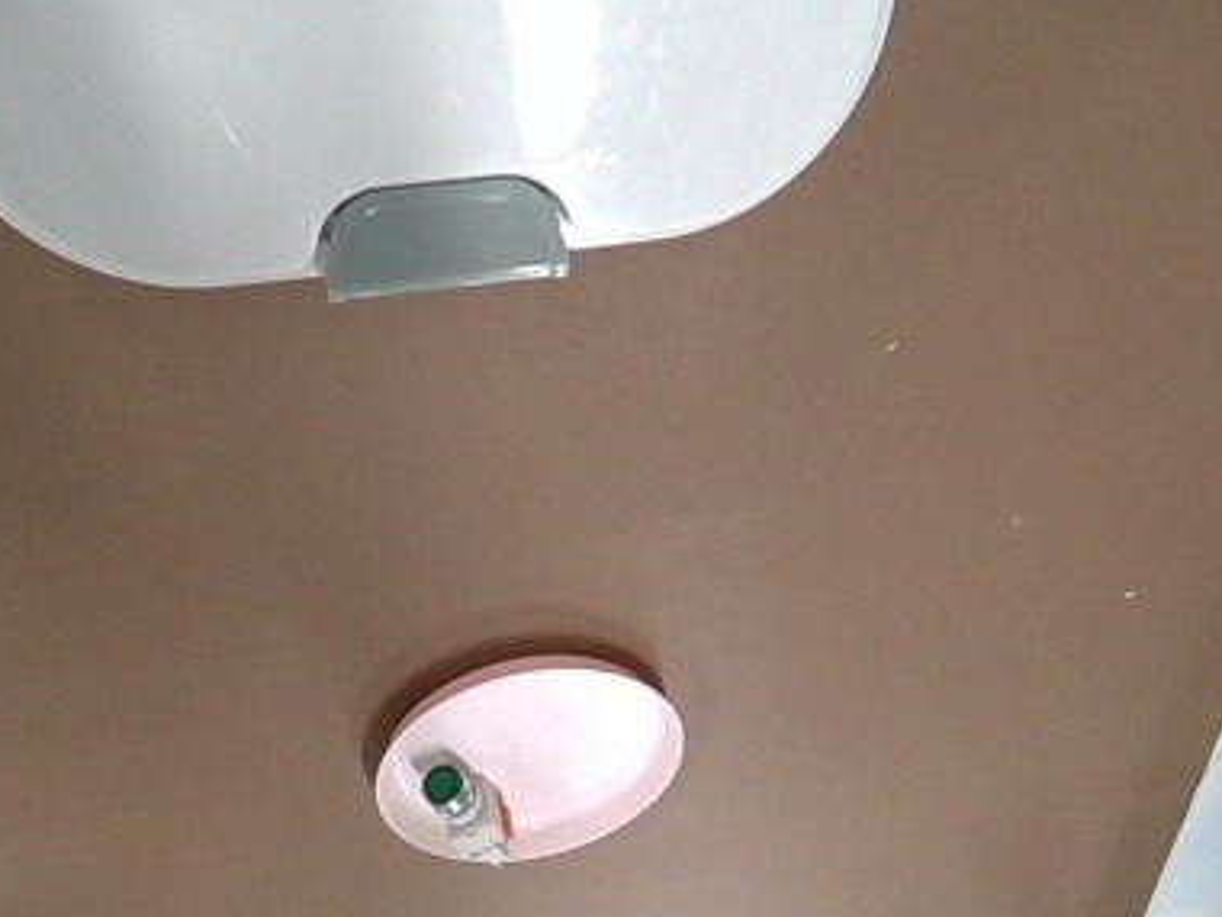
how wide would u say the grey latch @ (x=397, y=239) is
Give it in m.
Answer:
0.026
The grey latch @ (x=397, y=239) — real length in m?
Answer:
0.061
What's the camera's distance to the grey latch @ (x=397, y=239) in m?
Answer:
0.319
